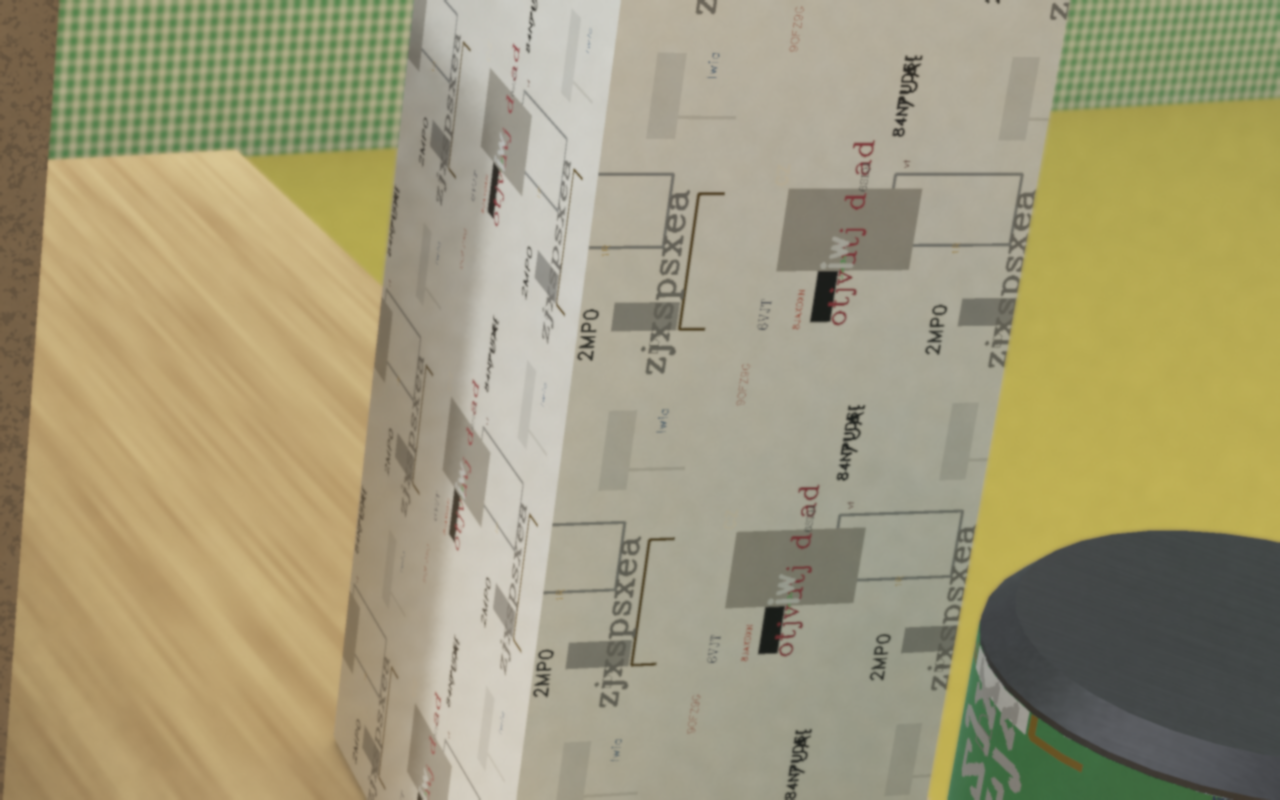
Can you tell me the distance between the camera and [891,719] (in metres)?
0.601

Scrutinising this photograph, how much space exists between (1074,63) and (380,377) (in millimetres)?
3147

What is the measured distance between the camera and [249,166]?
3.073 ft

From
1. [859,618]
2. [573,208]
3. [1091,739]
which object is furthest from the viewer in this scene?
[859,618]

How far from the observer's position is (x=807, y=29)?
0.545m

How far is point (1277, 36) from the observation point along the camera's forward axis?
3.850 m

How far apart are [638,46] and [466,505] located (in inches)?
3.82

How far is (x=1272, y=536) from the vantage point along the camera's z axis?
9.450 ft

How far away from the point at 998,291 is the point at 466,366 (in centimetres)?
8.6

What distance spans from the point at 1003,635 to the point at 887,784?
108 mm

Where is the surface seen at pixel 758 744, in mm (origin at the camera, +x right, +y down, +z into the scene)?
(18, 53, 594)

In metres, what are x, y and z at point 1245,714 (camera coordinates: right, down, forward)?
(0.077, 0.040, 0.486)

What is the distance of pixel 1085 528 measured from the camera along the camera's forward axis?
2.850 m

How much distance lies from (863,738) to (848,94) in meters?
0.108

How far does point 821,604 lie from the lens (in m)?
0.587

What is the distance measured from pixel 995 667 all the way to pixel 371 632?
7.12 inches

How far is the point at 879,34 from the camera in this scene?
0.549 meters

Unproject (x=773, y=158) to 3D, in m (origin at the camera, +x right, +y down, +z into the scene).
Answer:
(0.019, -0.035, 0.552)

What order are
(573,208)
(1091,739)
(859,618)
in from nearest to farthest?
(1091,739) < (573,208) < (859,618)

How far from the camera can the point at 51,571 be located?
724 millimetres

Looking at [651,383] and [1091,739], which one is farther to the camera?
[651,383]

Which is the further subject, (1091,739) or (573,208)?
(573,208)

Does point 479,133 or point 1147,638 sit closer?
point 1147,638
